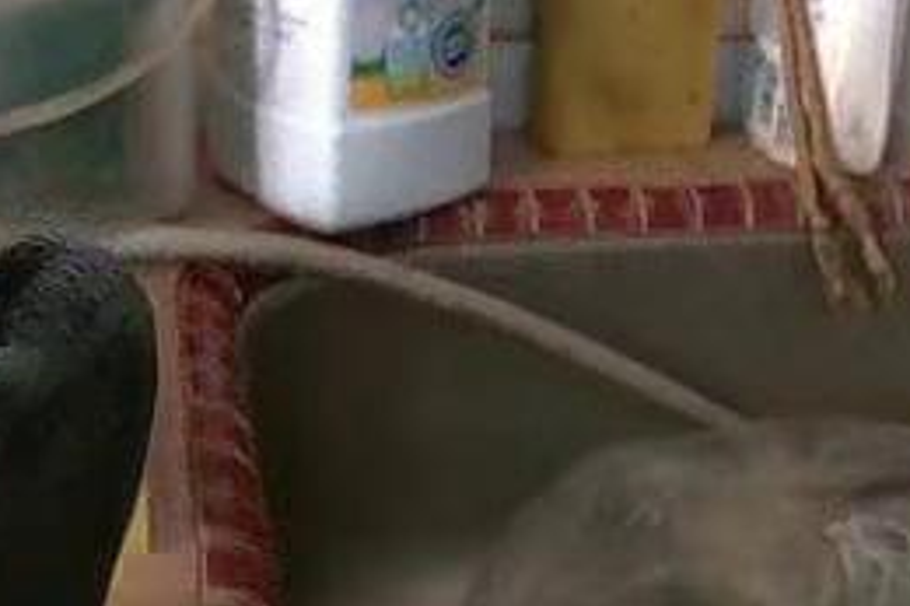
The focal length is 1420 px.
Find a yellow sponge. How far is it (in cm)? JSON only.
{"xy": [631, 22], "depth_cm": 49.8}
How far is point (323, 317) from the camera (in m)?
0.427
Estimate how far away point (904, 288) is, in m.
0.499
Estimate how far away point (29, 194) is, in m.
0.385
